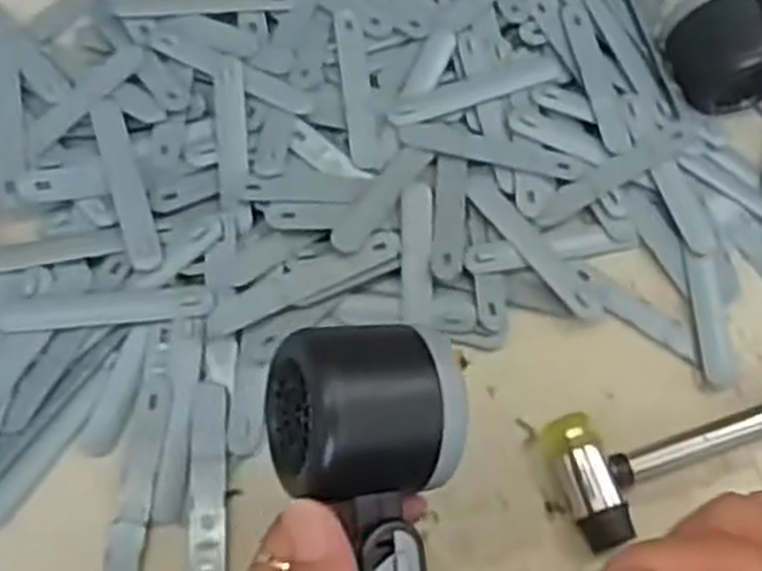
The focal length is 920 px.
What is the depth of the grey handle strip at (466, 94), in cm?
49.2
